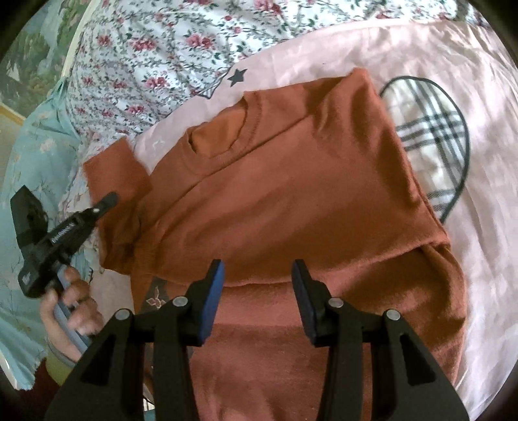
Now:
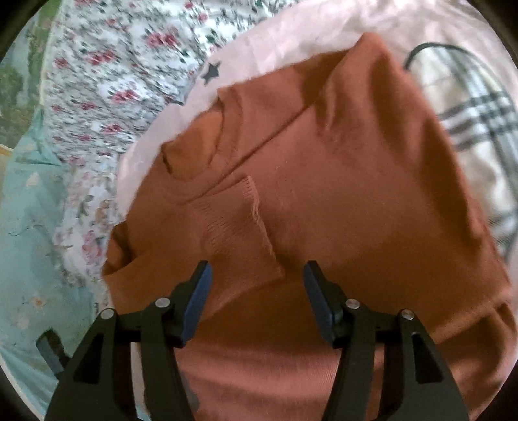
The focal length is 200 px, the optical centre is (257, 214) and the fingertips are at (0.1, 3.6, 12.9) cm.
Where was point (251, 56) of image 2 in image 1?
[271, 70]
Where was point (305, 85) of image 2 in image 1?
[309, 100]
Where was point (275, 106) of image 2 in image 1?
[286, 110]
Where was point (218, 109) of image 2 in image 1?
[241, 106]
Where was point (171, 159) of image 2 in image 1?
[196, 140]
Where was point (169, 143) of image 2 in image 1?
[196, 128]
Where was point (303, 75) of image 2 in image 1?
[308, 92]
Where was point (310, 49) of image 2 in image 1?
[318, 72]
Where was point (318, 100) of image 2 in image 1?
[316, 111]
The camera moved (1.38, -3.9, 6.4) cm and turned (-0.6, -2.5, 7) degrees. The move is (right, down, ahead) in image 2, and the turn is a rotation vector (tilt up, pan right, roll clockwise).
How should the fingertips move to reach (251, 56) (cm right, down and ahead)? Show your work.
In image 1: (271, 70)
Lens distortion: too large to triangulate
Depth ≈ 19.3 cm
Right of the camera ≈ -0.7 cm
Down from the camera ≈ -19.7 cm
Offset = (right, down, depth) − fingertips = (-0.7, -19.7, 19.3) − (0.1, 3.6, 12.9) = (-0.8, -23.3, 6.4) cm
Would the fingertips close on that exact spot? no
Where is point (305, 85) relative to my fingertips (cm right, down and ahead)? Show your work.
In image 1: (309, 100)
Lens distortion: too large to triangulate
Depth ≈ 14.3 cm
Right of the camera ≈ 4.2 cm
Down from the camera ≈ -11.1 cm
Offset = (right, down, depth) − fingertips = (4.2, -11.1, 14.3) − (0.1, 3.6, 12.9) = (4.1, -14.7, 1.4) cm
Would the fingertips close on that exact spot? no
